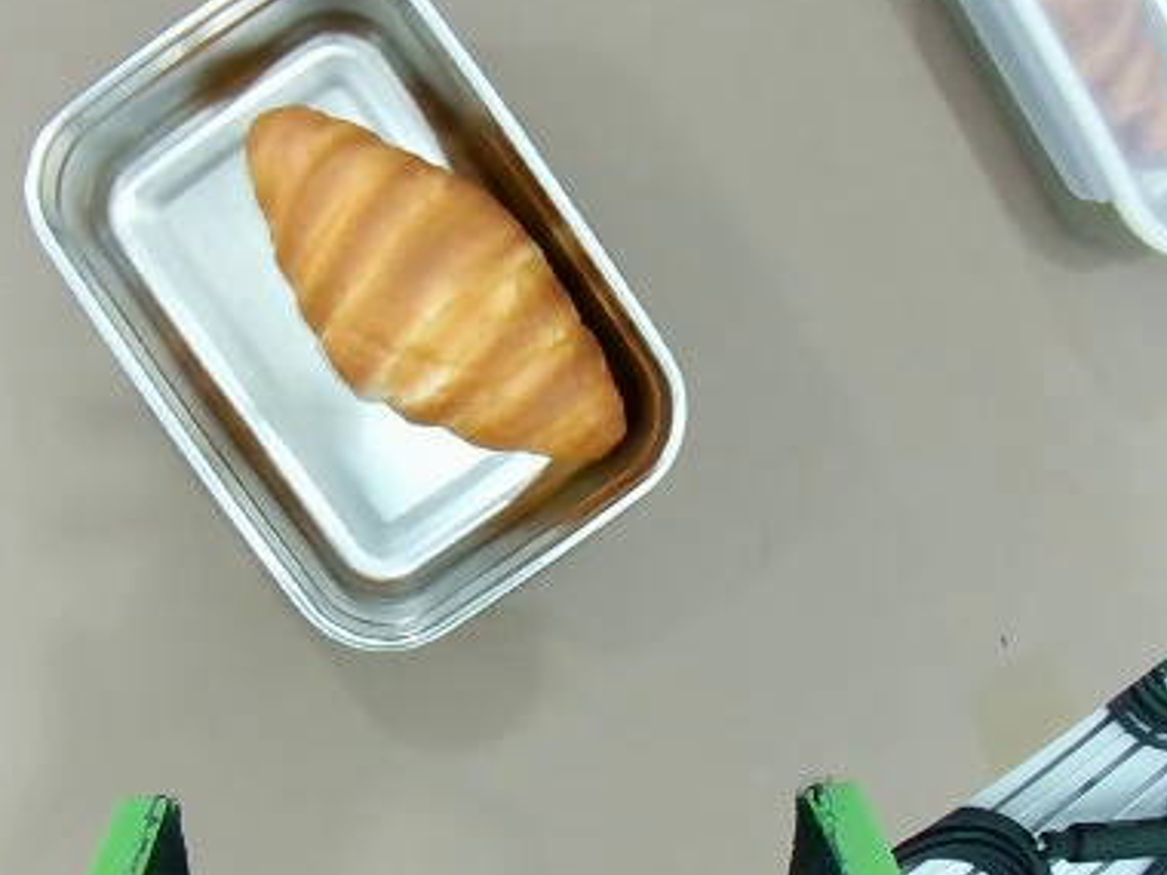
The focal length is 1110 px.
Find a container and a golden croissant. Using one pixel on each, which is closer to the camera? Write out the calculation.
Container: at (388, 526), depth ≈ 36.5 cm
Golden croissant: at (431, 296), depth ≈ 31.0 cm
Comparison: 31.0 < 36.5
Answer: golden croissant
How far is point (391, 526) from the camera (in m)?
0.365
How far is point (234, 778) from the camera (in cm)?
37.6
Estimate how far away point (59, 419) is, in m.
0.356
